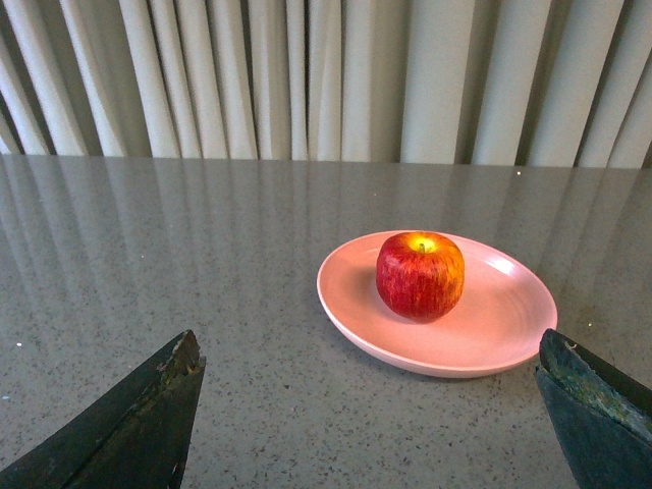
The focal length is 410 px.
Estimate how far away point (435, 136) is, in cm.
70.0
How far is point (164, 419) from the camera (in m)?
0.08
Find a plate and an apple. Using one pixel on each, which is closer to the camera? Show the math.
Plate: at (500, 325), depth: about 33.1 cm
Apple: at (421, 275), depth: about 30.0 cm
Compare the depths: 30.0 < 33.1
Closer: apple
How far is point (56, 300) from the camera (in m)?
0.36
